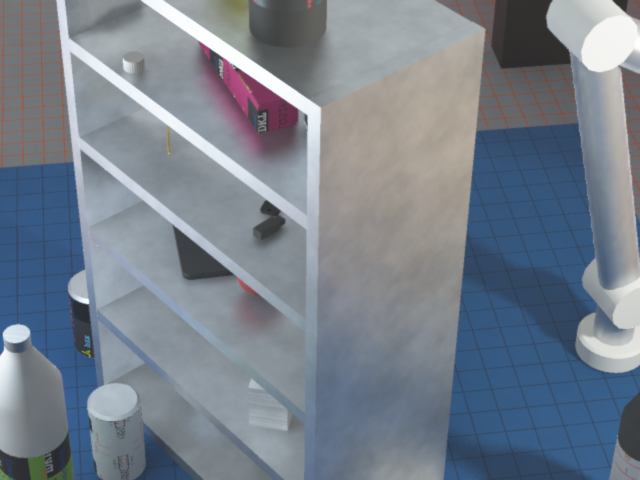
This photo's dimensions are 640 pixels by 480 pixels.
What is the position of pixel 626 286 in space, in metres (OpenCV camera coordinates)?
(0.407, 0.062, 2.107)

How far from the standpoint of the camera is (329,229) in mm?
1549

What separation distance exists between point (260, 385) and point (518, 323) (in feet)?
1.986

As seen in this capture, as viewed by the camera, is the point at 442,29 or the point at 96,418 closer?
the point at 442,29

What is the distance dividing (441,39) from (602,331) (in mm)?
762

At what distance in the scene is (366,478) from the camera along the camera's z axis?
1842 millimetres

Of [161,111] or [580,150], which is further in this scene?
[580,150]

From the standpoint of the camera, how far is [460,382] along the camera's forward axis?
85.52 inches

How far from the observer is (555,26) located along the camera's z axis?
6.042 ft

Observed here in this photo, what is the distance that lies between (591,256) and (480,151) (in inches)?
11.86

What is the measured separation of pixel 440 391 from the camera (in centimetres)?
185.5

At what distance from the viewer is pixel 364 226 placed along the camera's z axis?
158.6 cm

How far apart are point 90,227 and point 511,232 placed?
29.16 inches

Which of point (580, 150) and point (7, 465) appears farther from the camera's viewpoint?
point (580, 150)

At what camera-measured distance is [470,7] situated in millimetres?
4559

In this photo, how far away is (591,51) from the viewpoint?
5.923 feet

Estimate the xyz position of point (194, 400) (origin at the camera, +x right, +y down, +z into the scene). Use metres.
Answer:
(-0.153, 0.195, 1.929)

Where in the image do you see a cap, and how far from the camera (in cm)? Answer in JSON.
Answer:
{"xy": [133, 62], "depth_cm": 172.4}

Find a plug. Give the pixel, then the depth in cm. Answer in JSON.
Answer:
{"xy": [268, 227], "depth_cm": 172.8}
